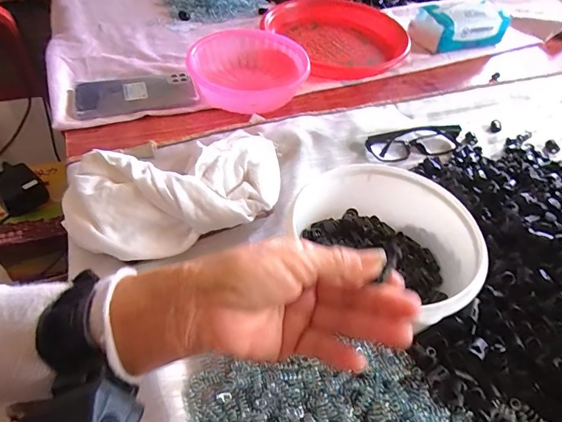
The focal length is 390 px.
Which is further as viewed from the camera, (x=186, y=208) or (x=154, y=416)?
(x=186, y=208)

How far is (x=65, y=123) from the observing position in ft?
1.729

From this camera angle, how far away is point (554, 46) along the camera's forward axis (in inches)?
30.29

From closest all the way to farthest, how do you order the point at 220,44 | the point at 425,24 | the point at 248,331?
the point at 248,331
the point at 220,44
the point at 425,24

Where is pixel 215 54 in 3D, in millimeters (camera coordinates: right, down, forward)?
(-109, -263, 648)

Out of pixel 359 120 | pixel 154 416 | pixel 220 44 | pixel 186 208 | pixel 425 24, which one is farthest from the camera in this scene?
pixel 425 24

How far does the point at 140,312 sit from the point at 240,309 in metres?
0.057

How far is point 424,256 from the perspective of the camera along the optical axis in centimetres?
38.3

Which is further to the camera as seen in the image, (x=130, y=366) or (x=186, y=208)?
(x=186, y=208)

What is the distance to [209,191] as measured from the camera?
36.8 centimetres

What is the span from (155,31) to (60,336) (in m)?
0.721

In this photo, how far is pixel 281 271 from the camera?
211 mm

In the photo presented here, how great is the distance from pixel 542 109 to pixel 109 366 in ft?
2.254

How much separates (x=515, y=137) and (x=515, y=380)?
0.396 meters

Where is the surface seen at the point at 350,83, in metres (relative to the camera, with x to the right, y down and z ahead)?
(0.114, -0.211, 0.638)

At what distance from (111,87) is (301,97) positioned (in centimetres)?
29.5

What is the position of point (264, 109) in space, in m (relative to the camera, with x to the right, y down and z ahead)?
(-0.023, -0.147, 0.557)

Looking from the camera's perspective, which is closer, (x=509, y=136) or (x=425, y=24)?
(x=509, y=136)

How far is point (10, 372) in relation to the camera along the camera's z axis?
224 millimetres

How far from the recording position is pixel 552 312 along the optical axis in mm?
299

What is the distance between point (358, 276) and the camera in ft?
0.743

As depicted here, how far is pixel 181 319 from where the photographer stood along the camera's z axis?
0.209 m

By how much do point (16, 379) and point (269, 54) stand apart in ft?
1.871
